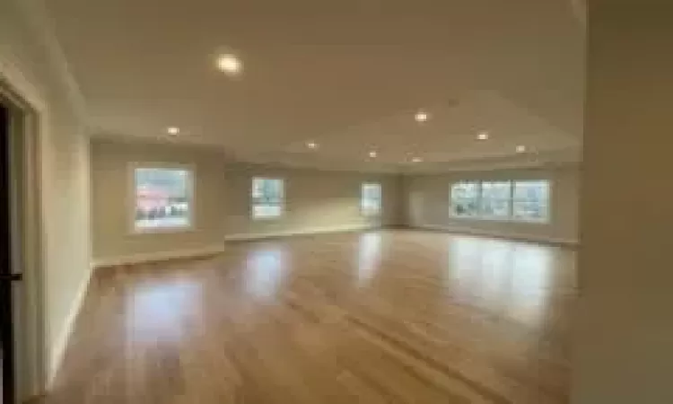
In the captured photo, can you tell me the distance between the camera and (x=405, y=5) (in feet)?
6.56

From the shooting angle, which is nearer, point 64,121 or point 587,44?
point 587,44

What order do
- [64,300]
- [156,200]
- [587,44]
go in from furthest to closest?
[156,200], [64,300], [587,44]

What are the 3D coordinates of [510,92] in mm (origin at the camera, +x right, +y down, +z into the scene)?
(1816, -1150, 3539)

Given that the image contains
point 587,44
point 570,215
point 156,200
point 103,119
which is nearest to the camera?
point 587,44

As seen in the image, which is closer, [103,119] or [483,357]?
[483,357]

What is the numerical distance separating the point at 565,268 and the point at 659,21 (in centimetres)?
626

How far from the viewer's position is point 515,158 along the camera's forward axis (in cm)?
941

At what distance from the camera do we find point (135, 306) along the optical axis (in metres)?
4.07

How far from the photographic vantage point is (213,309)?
3.94m

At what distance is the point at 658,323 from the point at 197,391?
2.50m

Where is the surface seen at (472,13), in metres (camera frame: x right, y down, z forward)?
(0.83, -1.15, 2.06)

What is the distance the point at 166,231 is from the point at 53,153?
4.52 metres

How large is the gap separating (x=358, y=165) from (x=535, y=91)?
8.49 metres

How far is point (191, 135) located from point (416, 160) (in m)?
7.01

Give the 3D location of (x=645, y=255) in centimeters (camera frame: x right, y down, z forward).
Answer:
(108, 19, 119)

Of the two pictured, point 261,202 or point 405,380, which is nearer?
point 405,380

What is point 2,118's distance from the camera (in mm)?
2180

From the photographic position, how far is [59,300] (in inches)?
117

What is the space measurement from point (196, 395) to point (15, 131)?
81.8 inches

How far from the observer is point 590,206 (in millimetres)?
1304

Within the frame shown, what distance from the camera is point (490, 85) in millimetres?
3357

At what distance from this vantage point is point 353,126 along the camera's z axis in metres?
5.50
